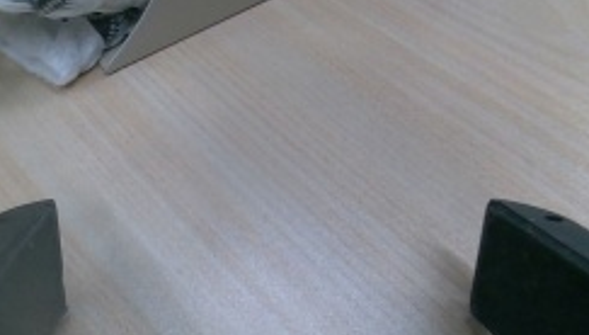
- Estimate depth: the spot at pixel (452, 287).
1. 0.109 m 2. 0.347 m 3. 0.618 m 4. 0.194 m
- 1.
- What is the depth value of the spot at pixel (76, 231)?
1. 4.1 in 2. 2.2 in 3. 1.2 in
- 1.
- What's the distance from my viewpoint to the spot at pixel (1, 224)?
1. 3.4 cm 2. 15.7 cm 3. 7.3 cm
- 3.
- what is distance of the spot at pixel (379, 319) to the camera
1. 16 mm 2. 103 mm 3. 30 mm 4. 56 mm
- 2.
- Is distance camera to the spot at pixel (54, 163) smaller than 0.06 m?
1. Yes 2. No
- 2.
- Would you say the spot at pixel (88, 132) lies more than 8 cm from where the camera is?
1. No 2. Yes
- 2.
